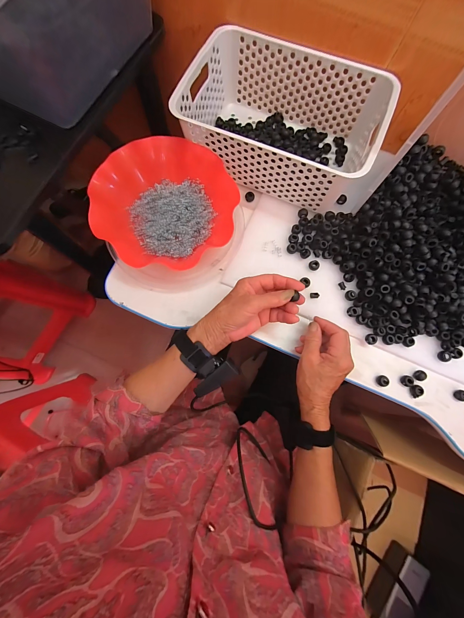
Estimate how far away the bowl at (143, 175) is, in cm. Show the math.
Edges: (88, 199), (240, 199)
Real size ≈ 25.0 cm
Size in the image = 240 - 88 = 152 px
Focal length ≈ 240 px
Depth = focal length · real size / size in the image = 240 · 25.0 / 152 = 39.5 cm
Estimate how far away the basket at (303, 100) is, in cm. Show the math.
Edges: (176, 84), (378, 151)
Real size ≈ 36.6 cm
Size in the image = √((378 - 176)² + (151 - 84)²) = 213 px
Depth = focal length · real size / size in the image = 240 · 36.6 / 213 = 41.2 cm
